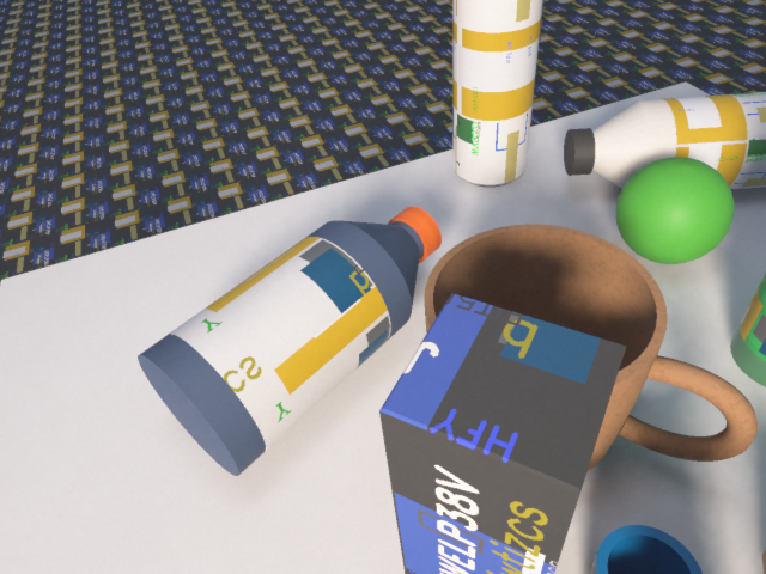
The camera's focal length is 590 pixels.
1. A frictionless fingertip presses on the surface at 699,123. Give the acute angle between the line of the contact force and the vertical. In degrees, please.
33°
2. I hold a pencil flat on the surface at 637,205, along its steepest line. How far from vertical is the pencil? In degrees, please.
26°
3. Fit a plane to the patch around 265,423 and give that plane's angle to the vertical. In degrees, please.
9°
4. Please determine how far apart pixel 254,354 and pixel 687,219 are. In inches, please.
9.1 inches
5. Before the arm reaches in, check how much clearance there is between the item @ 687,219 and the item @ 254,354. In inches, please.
4.1 inches
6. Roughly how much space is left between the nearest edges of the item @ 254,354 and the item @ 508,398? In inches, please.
2.5 inches
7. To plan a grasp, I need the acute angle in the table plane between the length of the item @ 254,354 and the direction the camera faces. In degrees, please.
47°
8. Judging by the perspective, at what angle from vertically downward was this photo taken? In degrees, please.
46°
